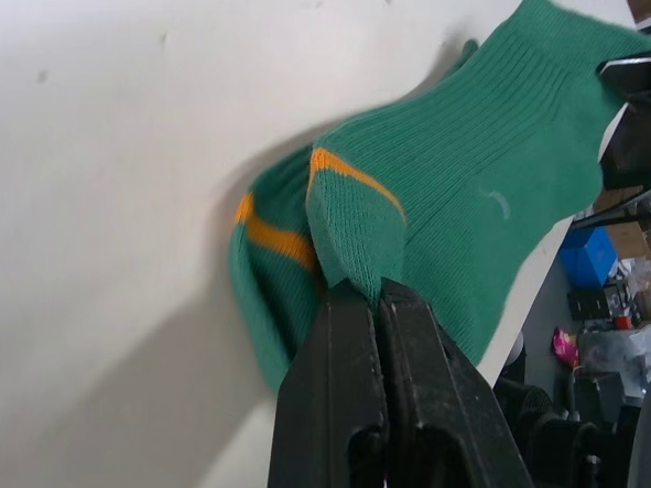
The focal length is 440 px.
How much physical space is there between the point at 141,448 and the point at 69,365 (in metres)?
0.026

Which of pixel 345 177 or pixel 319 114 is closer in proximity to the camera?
pixel 345 177

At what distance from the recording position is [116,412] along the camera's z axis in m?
0.101

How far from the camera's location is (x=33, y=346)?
0.094 metres

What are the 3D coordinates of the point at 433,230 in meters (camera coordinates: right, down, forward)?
(0.038, -0.005, 0.154)

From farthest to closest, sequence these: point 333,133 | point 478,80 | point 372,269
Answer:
point 478,80, point 333,133, point 372,269

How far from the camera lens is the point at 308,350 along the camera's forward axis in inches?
2.70

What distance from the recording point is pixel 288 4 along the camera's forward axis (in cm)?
16.7

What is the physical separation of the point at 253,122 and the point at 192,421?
94mm

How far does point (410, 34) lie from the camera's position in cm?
22.2

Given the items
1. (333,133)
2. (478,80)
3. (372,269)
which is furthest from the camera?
(478,80)

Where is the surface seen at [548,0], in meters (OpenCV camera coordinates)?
(0.101, -0.111, 0.195)

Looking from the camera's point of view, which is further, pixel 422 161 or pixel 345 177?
pixel 422 161

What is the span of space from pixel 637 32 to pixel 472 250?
134mm

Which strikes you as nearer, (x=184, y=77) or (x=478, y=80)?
(x=184, y=77)

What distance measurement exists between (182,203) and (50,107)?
0.130ft

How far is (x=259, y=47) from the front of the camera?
154mm

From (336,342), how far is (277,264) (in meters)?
0.050

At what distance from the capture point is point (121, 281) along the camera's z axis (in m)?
0.108

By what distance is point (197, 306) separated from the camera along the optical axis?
11.8 cm

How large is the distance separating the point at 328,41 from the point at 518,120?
3.54 inches

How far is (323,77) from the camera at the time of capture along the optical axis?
17.4 cm

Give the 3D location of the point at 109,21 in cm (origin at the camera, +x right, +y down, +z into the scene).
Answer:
(-6.1, -6.3, 12.1)
